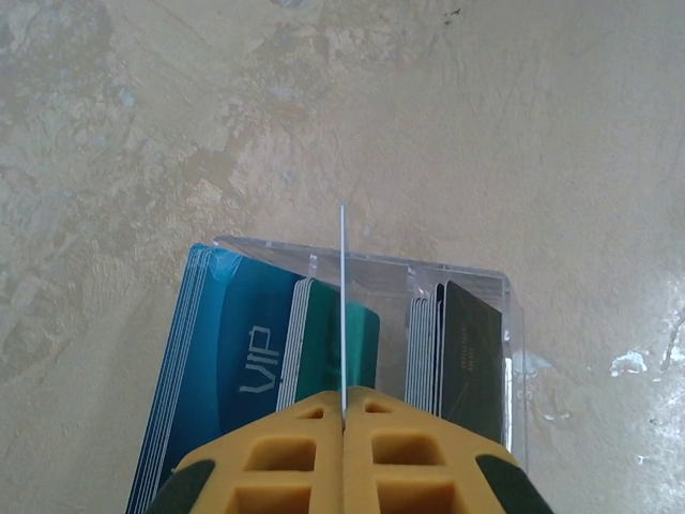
Query: Given 70 millimetres, is pixel <269, 306> nearer the camera than that?
A. Yes
B. No
Result: B
Query: How far away from the viewer does pixel <18, 291> sit?
A. 131 millimetres
B. 213 millimetres
C. 562 millimetres
D. 346 millimetres
Result: B
Query: What is the Euclidean distance between pixel <269, 306> and pixel <165, 474>?
A. 55 millimetres
B. 30 millimetres
Result: A
Query: I'm wondering how far pixel <170, 361> is from pixel <648, 191>.
A. 217 millimetres
B. 137 millimetres
Result: A
Query: Please determine whether pixel <165, 474> is closer to the camera than pixel <78, 381>.
A. Yes
B. No
Result: A
Query: Let me know the depth of pixel <170, 361>.
A. 119 millimetres
B. 219 millimetres
Result: A
